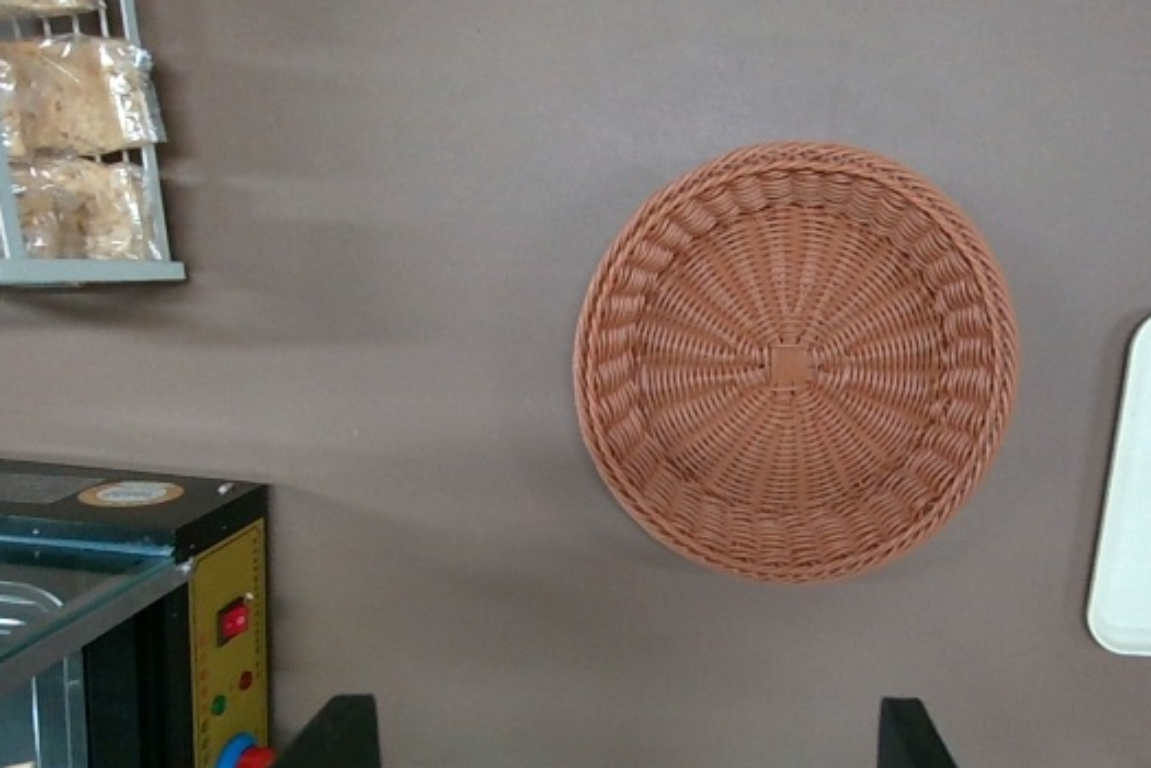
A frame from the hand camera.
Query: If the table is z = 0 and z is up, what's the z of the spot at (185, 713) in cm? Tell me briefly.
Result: It's 12.1 cm up.
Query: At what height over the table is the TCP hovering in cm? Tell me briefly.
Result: The drop is 46.7 cm.
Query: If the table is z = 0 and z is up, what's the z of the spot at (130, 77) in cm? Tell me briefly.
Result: It's 4.0 cm up.
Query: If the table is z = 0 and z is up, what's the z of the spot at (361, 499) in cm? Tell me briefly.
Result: Its height is 0.0 cm.
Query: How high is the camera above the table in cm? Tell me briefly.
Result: The camera is at 61.6 cm.
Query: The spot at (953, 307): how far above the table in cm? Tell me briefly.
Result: Its height is 2.6 cm.
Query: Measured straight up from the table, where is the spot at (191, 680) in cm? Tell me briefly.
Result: It's 11.6 cm up.
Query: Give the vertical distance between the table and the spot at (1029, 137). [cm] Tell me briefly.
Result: Its height is 0.0 cm.
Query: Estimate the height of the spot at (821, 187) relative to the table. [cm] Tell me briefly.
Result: Its height is 3.3 cm.
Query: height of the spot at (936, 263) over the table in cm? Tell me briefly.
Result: It's 3.0 cm up.
